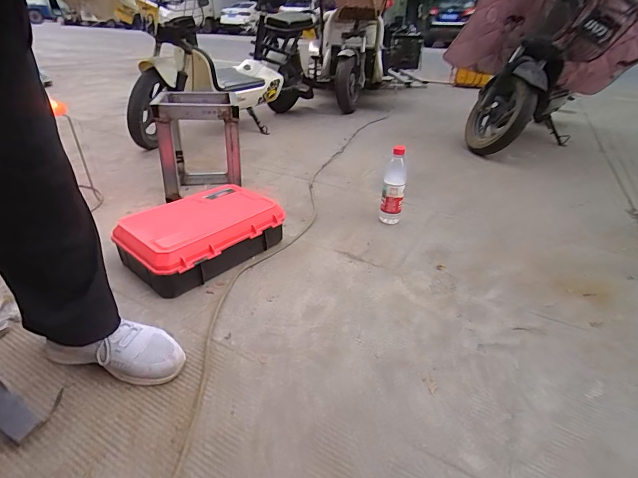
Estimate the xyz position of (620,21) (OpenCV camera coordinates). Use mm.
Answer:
(1288, -932, 1552)

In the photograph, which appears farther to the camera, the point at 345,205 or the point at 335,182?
the point at 335,182

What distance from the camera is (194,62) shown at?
170.9 centimetres

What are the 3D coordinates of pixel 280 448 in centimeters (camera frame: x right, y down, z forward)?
(-5.6, 30.2, 52.2)

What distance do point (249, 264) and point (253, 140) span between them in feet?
4.03

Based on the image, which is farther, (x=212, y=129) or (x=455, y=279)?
(x=212, y=129)

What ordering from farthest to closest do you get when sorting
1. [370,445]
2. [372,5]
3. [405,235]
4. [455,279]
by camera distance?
[372,5] → [405,235] → [455,279] → [370,445]

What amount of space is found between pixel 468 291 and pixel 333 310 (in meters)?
0.33

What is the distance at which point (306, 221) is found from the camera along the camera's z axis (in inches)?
45.08

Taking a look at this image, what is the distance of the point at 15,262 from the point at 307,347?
481 mm

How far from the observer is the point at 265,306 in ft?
2.59

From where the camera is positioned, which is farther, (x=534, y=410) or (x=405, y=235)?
(x=405, y=235)

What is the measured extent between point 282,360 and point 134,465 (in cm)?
26.3

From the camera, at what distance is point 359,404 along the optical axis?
0.58m

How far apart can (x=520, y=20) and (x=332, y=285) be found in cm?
182.4

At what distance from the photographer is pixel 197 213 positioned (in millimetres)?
914

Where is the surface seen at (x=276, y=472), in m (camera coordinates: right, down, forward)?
(-0.058, 0.318, 0.494)

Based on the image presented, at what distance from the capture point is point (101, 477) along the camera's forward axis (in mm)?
481

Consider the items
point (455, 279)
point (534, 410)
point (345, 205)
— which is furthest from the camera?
point (345, 205)

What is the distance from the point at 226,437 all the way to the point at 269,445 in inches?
2.53

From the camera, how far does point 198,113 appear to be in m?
1.02

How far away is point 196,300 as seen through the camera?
805mm

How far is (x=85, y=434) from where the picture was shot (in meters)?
0.53
